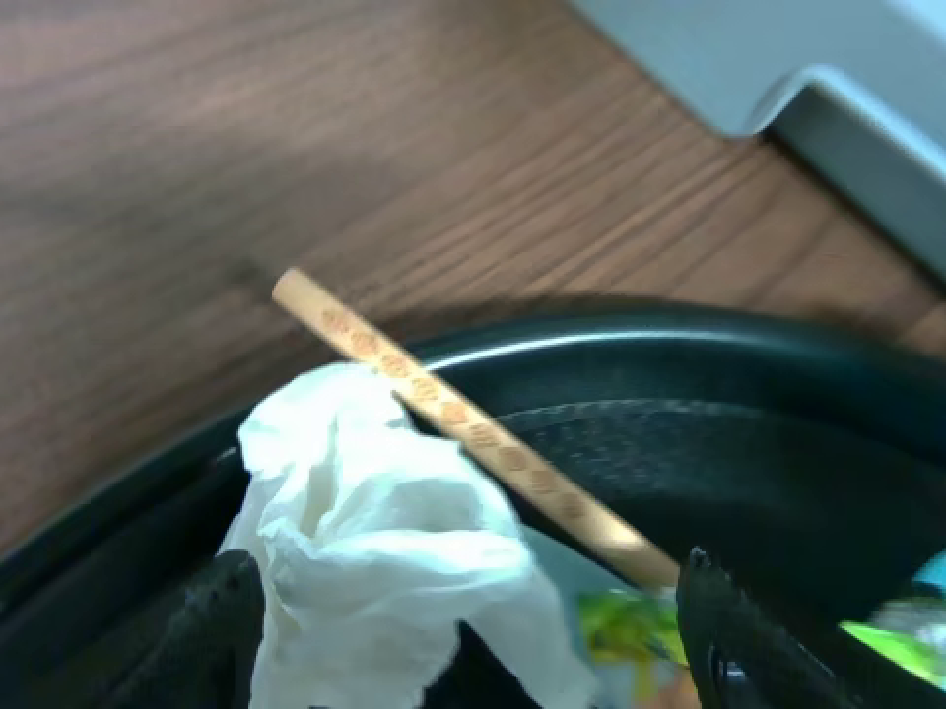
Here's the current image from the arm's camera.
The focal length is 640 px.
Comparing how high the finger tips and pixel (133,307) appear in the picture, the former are lower.
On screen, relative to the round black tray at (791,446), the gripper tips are lower.
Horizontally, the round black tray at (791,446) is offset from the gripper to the right.
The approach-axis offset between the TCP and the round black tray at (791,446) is 60mm.
